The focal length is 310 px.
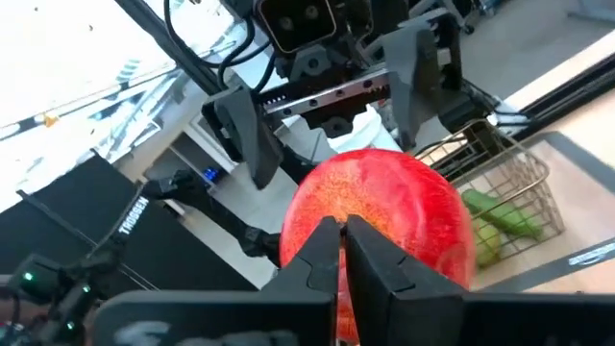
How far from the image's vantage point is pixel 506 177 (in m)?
0.57

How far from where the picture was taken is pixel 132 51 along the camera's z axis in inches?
145.68

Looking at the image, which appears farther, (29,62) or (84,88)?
(84,88)

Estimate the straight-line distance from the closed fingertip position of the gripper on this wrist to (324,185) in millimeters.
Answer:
19

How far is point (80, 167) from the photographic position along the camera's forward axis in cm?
196.9

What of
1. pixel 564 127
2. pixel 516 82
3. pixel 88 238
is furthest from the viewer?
pixel 516 82

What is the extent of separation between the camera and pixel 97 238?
1788 millimetres

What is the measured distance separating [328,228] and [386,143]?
2.34 m

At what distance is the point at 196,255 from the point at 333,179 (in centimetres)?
241.6

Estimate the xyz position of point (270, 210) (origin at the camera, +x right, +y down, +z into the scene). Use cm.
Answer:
(-49.7, 47.3, 406.0)

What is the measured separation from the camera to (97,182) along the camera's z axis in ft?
6.52

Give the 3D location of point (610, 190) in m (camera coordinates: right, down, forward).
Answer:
(0.413, 0.022, 0.420)

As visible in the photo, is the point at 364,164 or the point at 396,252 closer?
the point at 396,252

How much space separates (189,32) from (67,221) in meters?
3.14

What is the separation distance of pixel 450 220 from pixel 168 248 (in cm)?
234.1

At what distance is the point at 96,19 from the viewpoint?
3075mm

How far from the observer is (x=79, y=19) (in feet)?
9.49

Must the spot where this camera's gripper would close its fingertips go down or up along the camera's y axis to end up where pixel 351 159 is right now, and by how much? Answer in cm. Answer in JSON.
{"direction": "up", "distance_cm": 2.5}

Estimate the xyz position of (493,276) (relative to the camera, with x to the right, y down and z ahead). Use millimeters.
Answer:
(272, 149, 452)

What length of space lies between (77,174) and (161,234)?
642 millimetres

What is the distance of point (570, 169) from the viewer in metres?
0.49

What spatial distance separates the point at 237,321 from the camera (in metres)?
0.04

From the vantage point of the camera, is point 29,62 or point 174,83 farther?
point 174,83

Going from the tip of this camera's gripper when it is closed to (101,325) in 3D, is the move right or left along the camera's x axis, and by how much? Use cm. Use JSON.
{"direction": "left", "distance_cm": 3.4}

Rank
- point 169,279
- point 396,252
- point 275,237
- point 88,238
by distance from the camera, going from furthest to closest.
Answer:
point 169,279 > point 88,238 > point 275,237 > point 396,252

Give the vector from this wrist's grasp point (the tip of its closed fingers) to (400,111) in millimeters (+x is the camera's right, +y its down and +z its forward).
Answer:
(36, -51, 50)

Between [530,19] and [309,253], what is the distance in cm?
377.8
